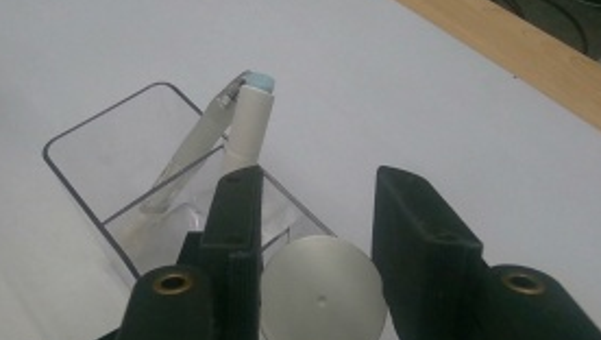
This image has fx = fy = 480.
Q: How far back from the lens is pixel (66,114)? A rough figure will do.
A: 0.32 meters.
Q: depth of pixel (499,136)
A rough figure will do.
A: 0.35 meters.
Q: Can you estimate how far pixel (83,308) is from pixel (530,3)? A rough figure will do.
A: 1.86 meters.
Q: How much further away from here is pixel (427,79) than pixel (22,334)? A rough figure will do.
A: 0.14 meters.
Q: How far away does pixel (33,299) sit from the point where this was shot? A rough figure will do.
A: 0.25 meters.
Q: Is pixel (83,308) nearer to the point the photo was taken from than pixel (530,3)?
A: Yes.
